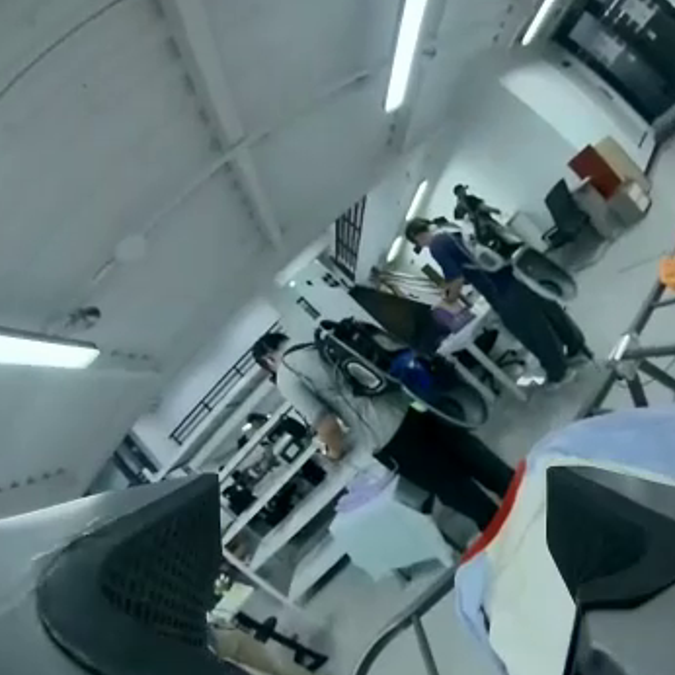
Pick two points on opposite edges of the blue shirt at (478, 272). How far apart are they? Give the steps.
Physical size ≈ 62.2 cm
Endpoints: (430, 245), (508, 290)
Size in pixels = √((508 − 430)² + (290 − 245)²) = 90 px
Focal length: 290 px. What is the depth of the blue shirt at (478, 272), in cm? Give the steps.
Distance from the camera = focal length × physical size / size in pixels = 290 × 62.2 / 90 = 200.4 cm
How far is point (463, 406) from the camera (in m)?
1.312
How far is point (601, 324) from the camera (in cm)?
210.0
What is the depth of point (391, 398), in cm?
129.8
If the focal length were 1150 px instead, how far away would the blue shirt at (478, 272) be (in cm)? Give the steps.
Distance from the camera = focal length × physical size / size in pixels = 1150 × 62.2 / 90 = 794.8 cm
